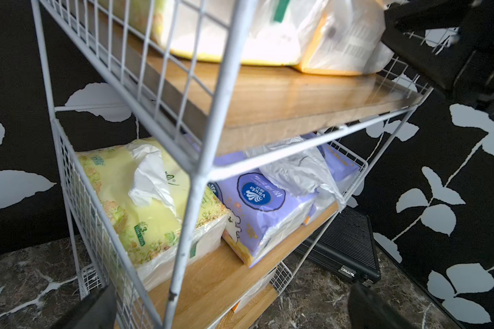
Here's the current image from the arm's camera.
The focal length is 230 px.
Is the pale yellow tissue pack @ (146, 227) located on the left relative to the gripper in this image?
yes
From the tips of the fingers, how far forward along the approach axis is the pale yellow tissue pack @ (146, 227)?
Ignoring sideways offset, the pale yellow tissue pack @ (146, 227) is ahead of the fingertips along the gripper's pointing direction by 3 inches.
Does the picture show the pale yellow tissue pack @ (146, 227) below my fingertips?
No.
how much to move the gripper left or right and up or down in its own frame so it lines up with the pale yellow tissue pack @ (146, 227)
The alignment correction needed for the pale yellow tissue pack @ (146, 227) in gripper coordinates is 3 inches left and 1 inch down.
